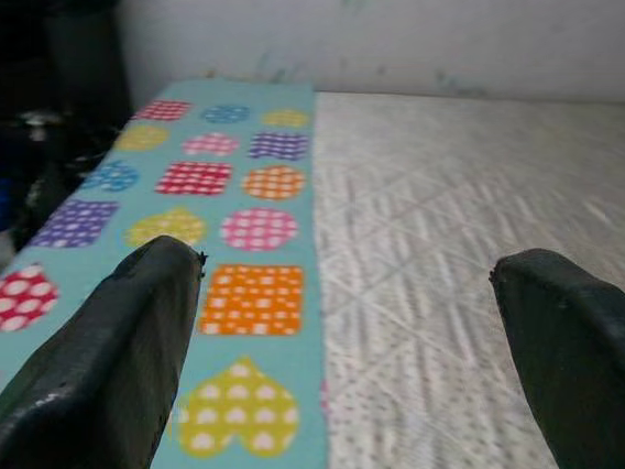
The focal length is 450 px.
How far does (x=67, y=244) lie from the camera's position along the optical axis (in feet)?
2.371

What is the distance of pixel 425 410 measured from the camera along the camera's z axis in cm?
50.6

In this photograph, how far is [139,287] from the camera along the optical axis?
2.83 inches

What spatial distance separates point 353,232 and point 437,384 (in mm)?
323

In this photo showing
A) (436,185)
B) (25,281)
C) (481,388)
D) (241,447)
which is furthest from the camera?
(436,185)

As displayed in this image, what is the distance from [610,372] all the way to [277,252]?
669mm

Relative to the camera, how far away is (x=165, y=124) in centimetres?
111.1

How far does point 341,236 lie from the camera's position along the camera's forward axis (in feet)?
2.551

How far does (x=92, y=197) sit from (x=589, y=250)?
2.910ft

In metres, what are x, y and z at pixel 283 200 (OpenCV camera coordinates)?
(-0.055, -0.063, 0.855)

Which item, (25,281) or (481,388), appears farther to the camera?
(25,281)

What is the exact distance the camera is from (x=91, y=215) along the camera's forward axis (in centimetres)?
79.1

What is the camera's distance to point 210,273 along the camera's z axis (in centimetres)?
68.0

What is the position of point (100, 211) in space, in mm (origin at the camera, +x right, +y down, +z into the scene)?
(-377, -40, 802)

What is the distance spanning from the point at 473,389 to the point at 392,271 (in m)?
0.224

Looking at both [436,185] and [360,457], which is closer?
[360,457]

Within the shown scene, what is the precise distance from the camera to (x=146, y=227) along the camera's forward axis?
770mm

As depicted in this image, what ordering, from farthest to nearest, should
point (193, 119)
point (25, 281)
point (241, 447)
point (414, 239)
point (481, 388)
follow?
point (193, 119) > point (414, 239) > point (25, 281) > point (481, 388) > point (241, 447)

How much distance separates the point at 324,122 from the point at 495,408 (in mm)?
863

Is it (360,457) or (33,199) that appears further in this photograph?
(33,199)

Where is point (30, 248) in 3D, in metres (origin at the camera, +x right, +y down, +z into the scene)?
(-0.448, 0.022, 0.714)

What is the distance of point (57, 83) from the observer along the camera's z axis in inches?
42.04

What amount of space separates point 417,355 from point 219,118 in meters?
0.830
